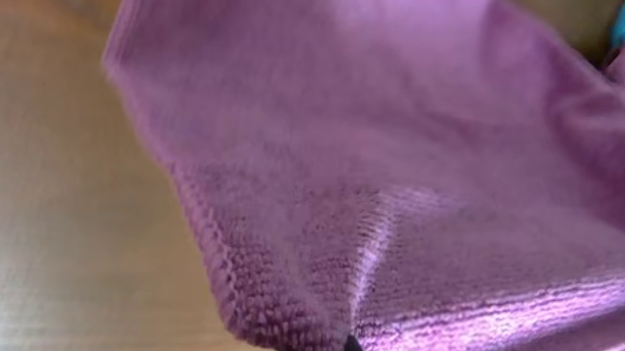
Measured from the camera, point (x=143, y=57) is 20.6cm away.
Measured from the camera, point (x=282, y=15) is 24.7cm away.
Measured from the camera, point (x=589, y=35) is 47.3cm away.
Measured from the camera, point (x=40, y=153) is 19.9cm away.
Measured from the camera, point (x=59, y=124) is 20.1cm away.
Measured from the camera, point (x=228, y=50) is 22.9cm away.
